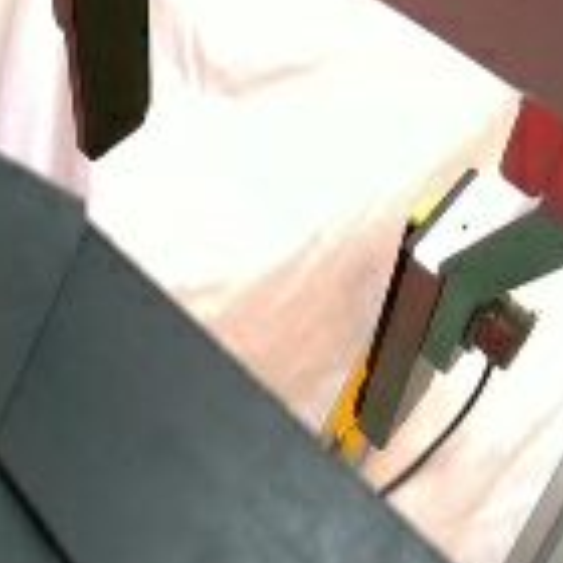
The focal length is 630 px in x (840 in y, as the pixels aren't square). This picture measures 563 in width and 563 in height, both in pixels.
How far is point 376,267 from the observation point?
2.085 ft

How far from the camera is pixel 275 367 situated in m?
0.651

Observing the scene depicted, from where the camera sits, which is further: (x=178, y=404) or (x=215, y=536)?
(x=178, y=404)

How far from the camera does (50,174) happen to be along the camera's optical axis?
0.820 metres

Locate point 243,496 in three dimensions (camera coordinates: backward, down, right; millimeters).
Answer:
(-491, 128, -30)

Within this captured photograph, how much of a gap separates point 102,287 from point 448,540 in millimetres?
366

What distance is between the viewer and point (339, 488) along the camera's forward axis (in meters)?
0.507

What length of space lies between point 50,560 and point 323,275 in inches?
13.40

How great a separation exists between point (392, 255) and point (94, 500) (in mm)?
331

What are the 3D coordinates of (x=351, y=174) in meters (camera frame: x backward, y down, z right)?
(-0.662, -0.079, 0.069)

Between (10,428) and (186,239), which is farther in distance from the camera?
(186,239)

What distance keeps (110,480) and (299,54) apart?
423 mm

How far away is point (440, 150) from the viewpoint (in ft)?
2.073

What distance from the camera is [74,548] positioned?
1.470ft

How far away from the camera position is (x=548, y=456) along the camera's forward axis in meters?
0.554

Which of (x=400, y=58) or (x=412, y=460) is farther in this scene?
(x=400, y=58)

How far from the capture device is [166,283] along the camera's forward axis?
0.704 meters

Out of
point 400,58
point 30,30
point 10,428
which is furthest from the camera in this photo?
point 30,30

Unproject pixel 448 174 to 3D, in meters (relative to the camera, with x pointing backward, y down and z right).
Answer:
(-0.625, -0.073, 0.153)

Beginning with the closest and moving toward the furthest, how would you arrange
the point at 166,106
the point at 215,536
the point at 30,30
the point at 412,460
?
the point at 215,536 → the point at 412,460 → the point at 166,106 → the point at 30,30

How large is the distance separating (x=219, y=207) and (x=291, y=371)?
0.554 ft

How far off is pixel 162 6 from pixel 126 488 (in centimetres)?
48.7

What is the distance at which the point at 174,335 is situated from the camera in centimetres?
57.7
